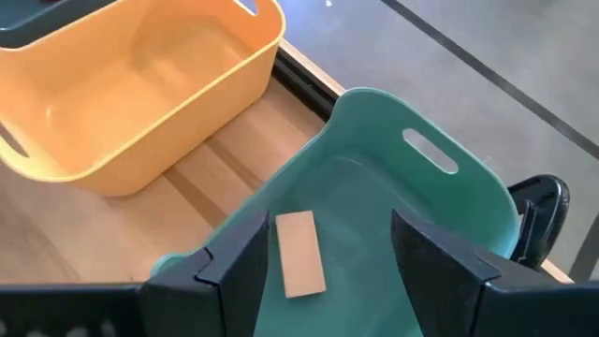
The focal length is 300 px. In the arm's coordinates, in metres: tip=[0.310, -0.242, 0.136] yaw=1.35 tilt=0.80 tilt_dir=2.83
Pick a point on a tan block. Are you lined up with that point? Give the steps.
Tan block: pixel (299, 253)
Where the gripper would land if lowered vertically: (302, 267)
Gap right in the image ≈ -0.002 m
Gap up in the image ≈ 0.010 m
Image right, in the arm's axes = (cos(yaw), sin(yaw)) = (cos(1.35), sin(1.35)) = (0.219, 0.976)
Image up, in the arm's axes = (-sin(yaw), cos(yaw)) = (-0.976, 0.219)
Move = gap right · image right + gap up · image up = -0.002 · (0.219, 0.976) + 0.010 · (-0.976, 0.219) = (-0.010, 0.000) m
Target = tip + move = (0.310, -0.242) + (-0.010, 0.000) = (0.300, -0.242) m
Distance to move = √((-0.010)² + 0.000²) = 0.010 m
Lined up (within 0.02 m)? 0.010 < 0.02, so yes
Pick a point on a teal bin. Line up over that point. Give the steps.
Teal bin: pixel (449, 215)
Where the gripper would land if lowered vertically: (302, 267)
Gap right in the image ≈ 0.116 m
Gap up in the image ≈ 0.039 m
Image right, in the arm's axes = (cos(yaw), sin(yaw)) = (cos(1.35), sin(1.35)) = (0.219, 0.976)
Image up, in the arm's axes = (-sin(yaw), cos(yaw)) = (-0.976, 0.219)
Move = gap right · image right + gap up · image up = 0.116 · (0.219, 0.976) + 0.039 · (-0.976, 0.219) = (-0.013, 0.122) m
Target = tip + move = (0.310, -0.242) + (-0.013, 0.122) = (0.297, -0.120) m
Distance to move = √((-0.013)² + 0.122²) = 0.123 m
Lined up before the move (within 0.02 m)? 0.123 ≥ 0.02, so no
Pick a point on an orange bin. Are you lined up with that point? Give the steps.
Orange bin: pixel (140, 84)
Where the gripper would land if lowered vertically: (302, 267)
Gap right in the image ≈ -0.153 m
Gap up in the image ≈ 0.161 m
Image right, in the arm's axes = (cos(yaw), sin(yaw)) = (cos(1.35), sin(1.35)) = (0.219, 0.976)
Image up, in the arm's axes = (-sin(yaw), cos(yaw)) = (-0.976, 0.219)
Move = gap right · image right + gap up · image up = -0.153 · (0.219, 0.976) + 0.161 · (-0.976, 0.219) = (-0.191, -0.114) m
Target = tip + move = (0.310, -0.242) + (-0.191, -0.114) = (0.119, -0.356) m
Distance to move = √((-0.191)² + (-0.114)²) = 0.222 m
Lined up (within 0.02 m)? 0.222 ≥ 0.02, so no
